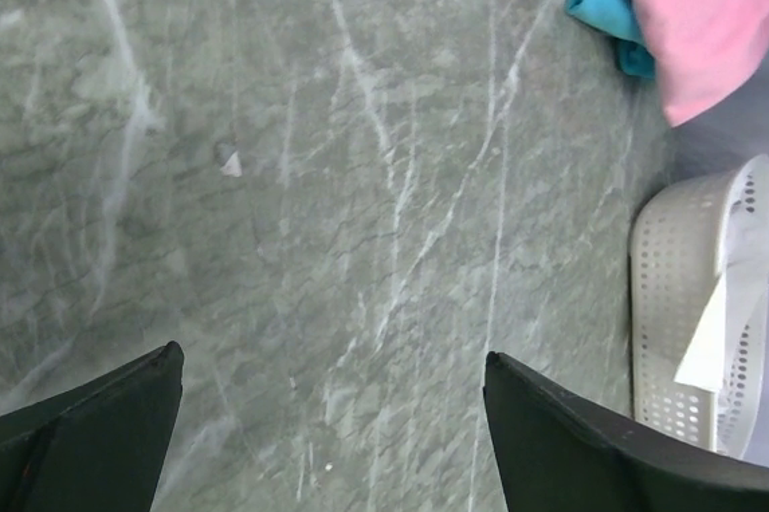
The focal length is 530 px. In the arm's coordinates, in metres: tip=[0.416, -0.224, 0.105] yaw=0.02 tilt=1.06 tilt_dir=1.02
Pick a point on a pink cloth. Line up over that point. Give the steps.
Pink cloth: at (710, 26)
Where the gripper would land: (187, 330)
Offset right in the picture ≈ 0.387 m
Offset up in the picture ≈ 0.216 m
Picture right, in the arm's axes = (cos(yaw), sin(yaw)) = (cos(0.02), sin(0.02)) = (1.000, 0.020)
Picture up, in the arm's axes = (-sin(yaw), cos(yaw)) = (-0.020, 1.000)
Move = offset right × picture right + offset up × picture up = 0.387 × (1.000, 0.020) + 0.216 × (-0.020, 1.000) = (0.383, 0.224) m
Goal = tip + move = (0.416, -0.224) + (0.383, 0.224) = (0.799, 0.000) m
Distance to move = √(0.383² + 0.224²) = 0.444 m
Lined up to begin with (within 0.02 m)? 0.444 ≥ 0.02, so no
